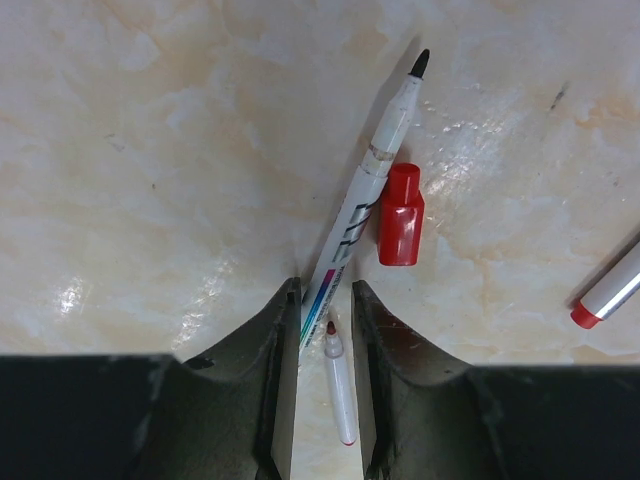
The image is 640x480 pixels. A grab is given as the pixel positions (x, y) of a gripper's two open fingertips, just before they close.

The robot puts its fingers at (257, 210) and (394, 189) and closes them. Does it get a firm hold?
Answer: No

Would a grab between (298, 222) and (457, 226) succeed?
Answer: Yes

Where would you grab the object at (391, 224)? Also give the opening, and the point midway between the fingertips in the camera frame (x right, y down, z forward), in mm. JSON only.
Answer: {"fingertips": [[276, 174], [489, 168]], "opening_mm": 67, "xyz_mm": [18, -22, 124]}

